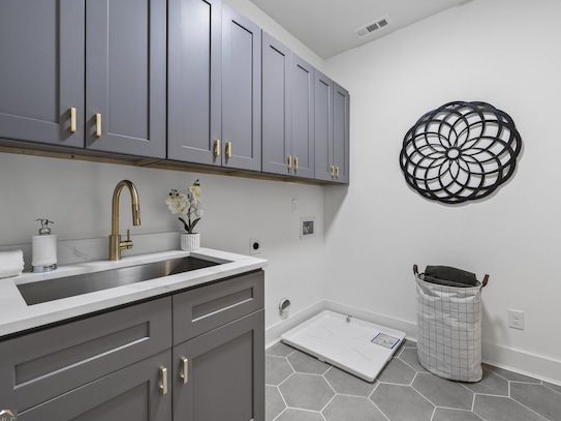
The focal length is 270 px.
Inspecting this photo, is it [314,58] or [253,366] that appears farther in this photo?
[314,58]

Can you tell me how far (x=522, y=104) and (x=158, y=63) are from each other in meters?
2.31

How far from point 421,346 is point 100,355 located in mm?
1979

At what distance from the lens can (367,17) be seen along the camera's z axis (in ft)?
7.22

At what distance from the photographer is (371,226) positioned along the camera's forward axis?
101 inches

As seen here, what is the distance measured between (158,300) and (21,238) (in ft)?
2.34

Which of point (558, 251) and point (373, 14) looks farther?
point (373, 14)

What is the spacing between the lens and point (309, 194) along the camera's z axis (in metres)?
2.71

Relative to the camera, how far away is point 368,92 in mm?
2552

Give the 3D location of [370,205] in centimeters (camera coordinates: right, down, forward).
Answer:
(86, -5, 256)

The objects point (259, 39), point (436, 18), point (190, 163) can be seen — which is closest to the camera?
point (190, 163)

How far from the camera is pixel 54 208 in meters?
1.21

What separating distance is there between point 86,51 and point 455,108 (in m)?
2.34

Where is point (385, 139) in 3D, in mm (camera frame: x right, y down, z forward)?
(960, -649, 2446)

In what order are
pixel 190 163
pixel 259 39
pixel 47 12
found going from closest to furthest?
pixel 47 12, pixel 190 163, pixel 259 39

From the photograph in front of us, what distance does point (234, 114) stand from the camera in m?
1.51

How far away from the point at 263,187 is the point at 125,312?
58.5 inches

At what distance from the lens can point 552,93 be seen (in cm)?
176

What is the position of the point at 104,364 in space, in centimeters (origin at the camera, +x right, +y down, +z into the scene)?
(-53, 47, 82)

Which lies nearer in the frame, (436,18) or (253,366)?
(253,366)

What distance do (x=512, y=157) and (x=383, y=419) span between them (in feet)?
6.10

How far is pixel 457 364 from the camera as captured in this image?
5.71ft

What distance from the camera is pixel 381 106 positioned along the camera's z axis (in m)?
2.47
